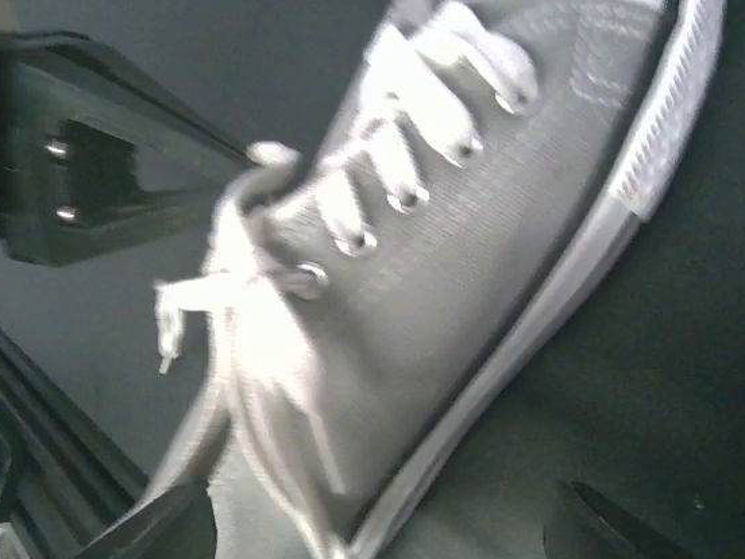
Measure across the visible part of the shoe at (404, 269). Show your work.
Actual size ≈ 10.6 cm
Endpoints: (257, 164), (528, 358)
Apparent size = √((528 - 257)² + (358 - 164)²) = 333 px
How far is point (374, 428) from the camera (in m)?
0.13
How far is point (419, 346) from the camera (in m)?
0.13
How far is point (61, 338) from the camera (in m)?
0.33
